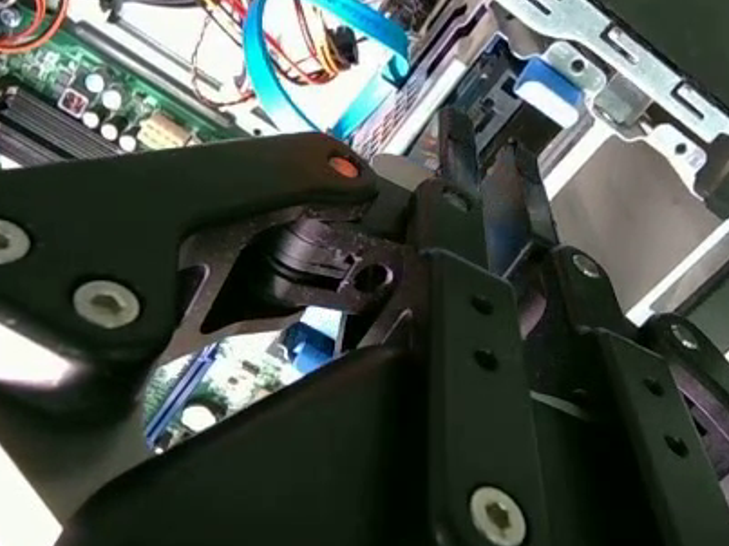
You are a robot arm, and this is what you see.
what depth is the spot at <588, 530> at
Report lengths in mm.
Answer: 77 mm
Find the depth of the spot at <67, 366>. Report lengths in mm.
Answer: 67 mm
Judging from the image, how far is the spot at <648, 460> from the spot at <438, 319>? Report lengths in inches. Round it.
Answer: 1 in
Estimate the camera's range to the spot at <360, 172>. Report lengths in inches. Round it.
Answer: 5 in
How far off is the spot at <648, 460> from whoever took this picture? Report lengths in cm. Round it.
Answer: 8 cm
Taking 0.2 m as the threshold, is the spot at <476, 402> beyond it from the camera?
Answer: no
